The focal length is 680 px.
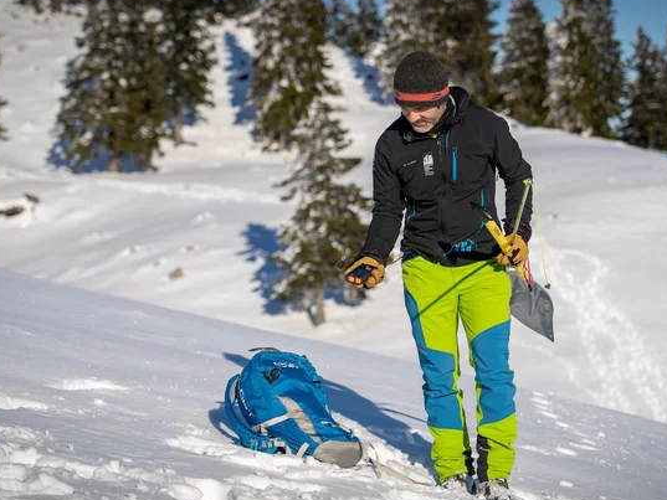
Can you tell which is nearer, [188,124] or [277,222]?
[277,222]

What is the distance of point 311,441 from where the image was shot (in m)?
3.76

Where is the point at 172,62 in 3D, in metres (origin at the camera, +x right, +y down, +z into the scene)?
(-10.50, -12.26, 45.70)

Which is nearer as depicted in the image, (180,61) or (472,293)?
(472,293)

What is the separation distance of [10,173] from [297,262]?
23901 mm

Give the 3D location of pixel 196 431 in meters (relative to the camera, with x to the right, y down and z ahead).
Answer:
(-0.79, 1.06, 4.03)

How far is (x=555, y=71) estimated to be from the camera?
139 feet

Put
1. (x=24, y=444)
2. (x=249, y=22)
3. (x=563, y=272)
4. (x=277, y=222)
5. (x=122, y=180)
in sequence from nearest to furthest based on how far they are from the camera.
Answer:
(x=24, y=444) < (x=563, y=272) < (x=277, y=222) < (x=122, y=180) < (x=249, y=22)

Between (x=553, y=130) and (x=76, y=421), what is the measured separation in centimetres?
4030

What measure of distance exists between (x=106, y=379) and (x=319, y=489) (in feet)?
7.50

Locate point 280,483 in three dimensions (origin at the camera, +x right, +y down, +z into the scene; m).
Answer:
(-0.25, 1.08, 3.16)

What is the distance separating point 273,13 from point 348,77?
46.1 feet

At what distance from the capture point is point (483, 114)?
12.9 feet

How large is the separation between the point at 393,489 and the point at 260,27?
43037 mm

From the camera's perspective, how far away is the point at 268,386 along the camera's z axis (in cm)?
400

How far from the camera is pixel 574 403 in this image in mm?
8512

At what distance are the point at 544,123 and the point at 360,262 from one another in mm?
46747

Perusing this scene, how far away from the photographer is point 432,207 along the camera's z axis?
3980 mm

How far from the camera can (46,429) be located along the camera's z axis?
3340mm

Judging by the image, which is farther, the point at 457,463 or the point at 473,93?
the point at 473,93

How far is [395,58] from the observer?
46.7m

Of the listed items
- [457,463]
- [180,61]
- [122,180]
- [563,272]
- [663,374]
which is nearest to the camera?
[457,463]

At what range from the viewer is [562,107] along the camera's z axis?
43287 mm
